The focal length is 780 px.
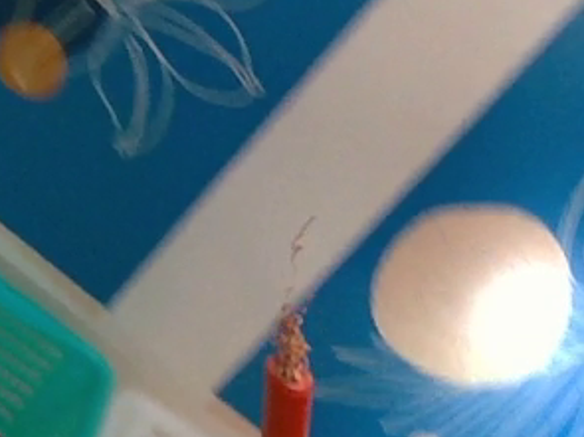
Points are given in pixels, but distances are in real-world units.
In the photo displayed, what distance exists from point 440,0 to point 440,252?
0.693 feet

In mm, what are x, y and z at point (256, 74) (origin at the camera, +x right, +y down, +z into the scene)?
(-30, -120, 648)

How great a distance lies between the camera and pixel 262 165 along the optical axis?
66.8 centimetres

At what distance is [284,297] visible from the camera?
697mm

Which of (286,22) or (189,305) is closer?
(286,22)

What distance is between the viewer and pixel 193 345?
2.335 feet

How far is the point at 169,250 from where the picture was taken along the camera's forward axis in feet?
2.261

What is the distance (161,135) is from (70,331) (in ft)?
0.614

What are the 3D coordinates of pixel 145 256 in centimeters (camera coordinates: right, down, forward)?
(-13.1, 3.4, 69.2)

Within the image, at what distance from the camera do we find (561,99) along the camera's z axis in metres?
0.648

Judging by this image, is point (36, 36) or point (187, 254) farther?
point (187, 254)

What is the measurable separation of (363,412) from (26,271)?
0.334 meters

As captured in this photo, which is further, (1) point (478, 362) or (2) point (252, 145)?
(1) point (478, 362)

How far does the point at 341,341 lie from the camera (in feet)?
2.317

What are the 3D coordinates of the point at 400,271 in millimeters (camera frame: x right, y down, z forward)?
(95, 47, 688)

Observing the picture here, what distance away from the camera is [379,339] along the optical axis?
705 millimetres

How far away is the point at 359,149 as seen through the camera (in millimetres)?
662

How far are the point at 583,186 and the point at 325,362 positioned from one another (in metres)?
0.271

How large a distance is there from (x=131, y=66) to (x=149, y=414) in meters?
0.300

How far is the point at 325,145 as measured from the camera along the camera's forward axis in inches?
26.06

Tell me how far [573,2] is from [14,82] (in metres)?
0.466
